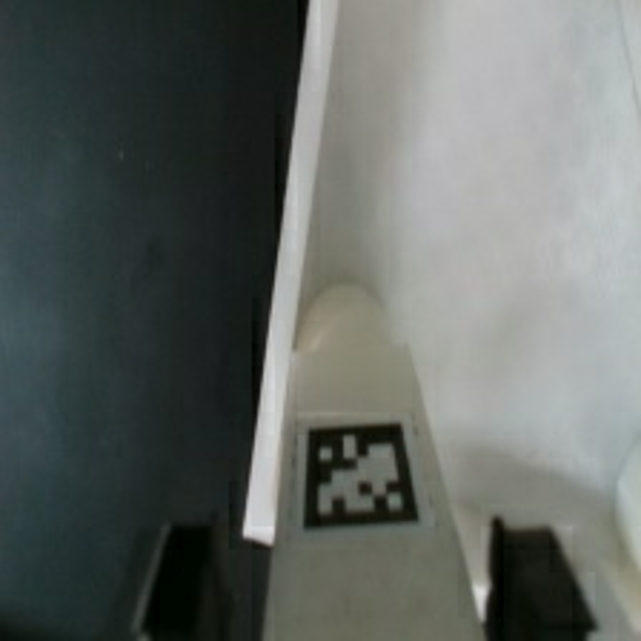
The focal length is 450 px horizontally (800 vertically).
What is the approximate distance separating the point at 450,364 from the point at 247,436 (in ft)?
0.228

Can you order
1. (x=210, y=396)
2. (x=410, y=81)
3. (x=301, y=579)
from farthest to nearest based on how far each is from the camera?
(x=210, y=396) > (x=410, y=81) > (x=301, y=579)

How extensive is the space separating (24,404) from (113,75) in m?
0.071

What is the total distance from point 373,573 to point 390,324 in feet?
0.277

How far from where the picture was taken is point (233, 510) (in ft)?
0.528

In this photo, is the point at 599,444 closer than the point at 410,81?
No

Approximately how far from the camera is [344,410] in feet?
0.278

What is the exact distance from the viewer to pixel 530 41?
128mm

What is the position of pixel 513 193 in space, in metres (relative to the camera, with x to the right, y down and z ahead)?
(0.057, -0.021, 0.136)

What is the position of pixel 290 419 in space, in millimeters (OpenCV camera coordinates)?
(-6, 11, 84)

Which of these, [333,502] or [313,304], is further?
[313,304]

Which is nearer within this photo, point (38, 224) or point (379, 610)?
point (379, 610)

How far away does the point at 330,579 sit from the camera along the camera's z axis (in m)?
0.061

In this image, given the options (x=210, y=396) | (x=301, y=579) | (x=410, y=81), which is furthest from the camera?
(x=210, y=396)

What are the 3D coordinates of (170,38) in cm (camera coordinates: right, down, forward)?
(-4.4, -4.5, 13.0)

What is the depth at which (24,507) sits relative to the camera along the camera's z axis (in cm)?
15.9

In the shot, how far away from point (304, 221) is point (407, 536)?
0.081 meters

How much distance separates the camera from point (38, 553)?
16.3 centimetres

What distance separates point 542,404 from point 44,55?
16.5 centimetres

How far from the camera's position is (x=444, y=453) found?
152 mm

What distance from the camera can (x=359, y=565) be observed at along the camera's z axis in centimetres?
6.3

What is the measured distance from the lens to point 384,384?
9.0cm

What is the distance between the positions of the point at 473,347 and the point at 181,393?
9.6 centimetres
